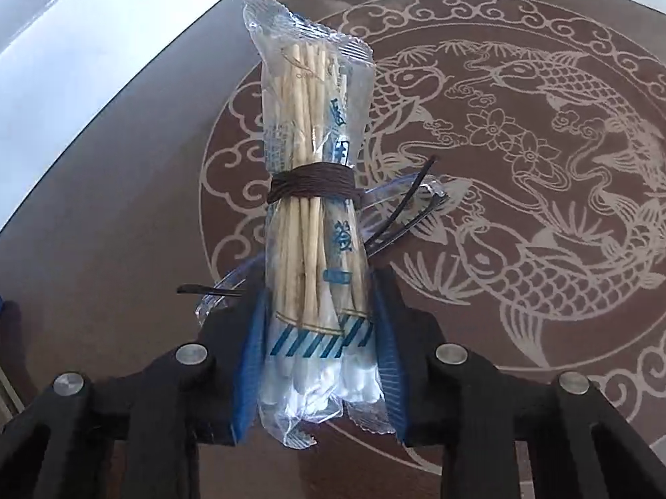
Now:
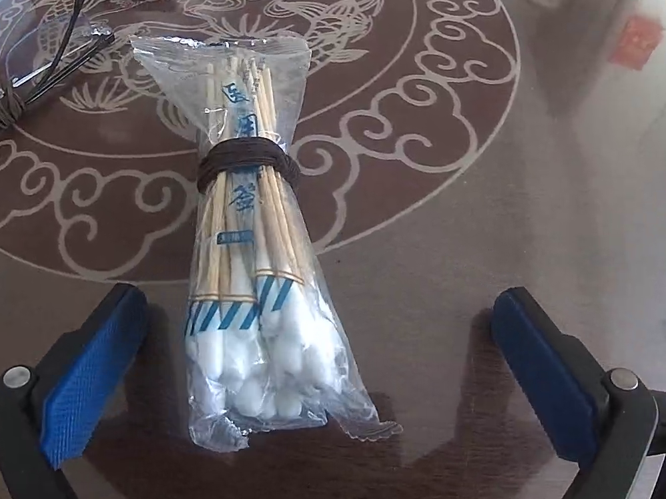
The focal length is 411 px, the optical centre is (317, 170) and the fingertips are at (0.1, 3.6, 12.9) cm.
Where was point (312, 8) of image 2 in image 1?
[627, 207]
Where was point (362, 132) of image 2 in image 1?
[649, 370]
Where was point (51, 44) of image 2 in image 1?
[366, 173]
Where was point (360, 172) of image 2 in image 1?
[640, 407]
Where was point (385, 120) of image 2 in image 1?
[665, 358]
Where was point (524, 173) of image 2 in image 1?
out of view
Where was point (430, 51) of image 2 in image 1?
out of view
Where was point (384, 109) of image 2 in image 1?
out of view
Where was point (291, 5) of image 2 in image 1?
[611, 197]
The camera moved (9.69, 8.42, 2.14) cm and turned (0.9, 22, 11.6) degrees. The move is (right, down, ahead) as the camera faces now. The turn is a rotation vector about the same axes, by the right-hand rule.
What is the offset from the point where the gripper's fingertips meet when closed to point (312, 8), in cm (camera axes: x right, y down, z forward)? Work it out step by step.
Match in image 1: (627, 207)
Lens distortion: large, but it has little effect on this depth
Without the rotation = (627, 207) rotated by (-0.9, -22, -11.6) degrees = (430, 169)
Disparity in y = 169 - 8 = 161 px
Pixels from centre = 169 - 170 = -1 px
Depth = (focal length · move down - pixels from centre · move ahead) / disparity = (411 · 8.42 - (-1) · 2.14) / 161 = (3460.62 - (-2.14)) / 161 = 3462.76 / 161 = 21.5 cm
Right of the camera ≈ -0.3 cm
Down from the camera ≈ -9.0 cm
Offset = (right, down, depth) - fingertips = (-0.3, -9.0, 21.5) - (0.1, 3.6, 12.9) = (-0.4, -12.6, 8.6) cm
Between the fingers? no
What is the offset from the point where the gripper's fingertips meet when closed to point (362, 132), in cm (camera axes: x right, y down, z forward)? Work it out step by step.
Match in image 1: (649, 370)
Lens distortion: too large to triangulate
Estimated depth ≈ 15.9 cm
Right of the camera = (x - centre x) · depth / focal length = (362 - 317) · 15.9 / 411 = 1.7 cm
Down from the camera = (y - centre y) · depth / focal length = (132 - 170) · 15.9 / 411 = -1.5 cm
Offset = (right, down, depth) - fingertips = (1.7, -1.5, 15.9) - (0.1, 3.6, 12.9) = (1.6, -5.1, 3.0) cm
Between the fingers? no
